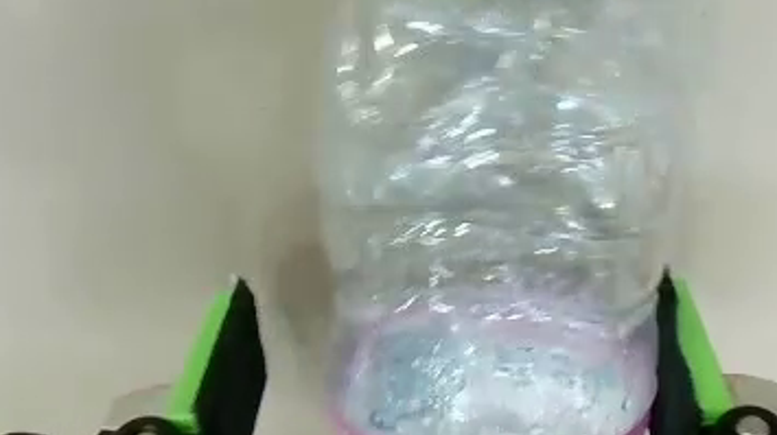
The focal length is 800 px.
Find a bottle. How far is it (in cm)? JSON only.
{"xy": [497, 132], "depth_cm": 11.8}
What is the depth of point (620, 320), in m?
0.12
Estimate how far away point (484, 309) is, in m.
0.11
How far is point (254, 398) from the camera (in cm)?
13.2
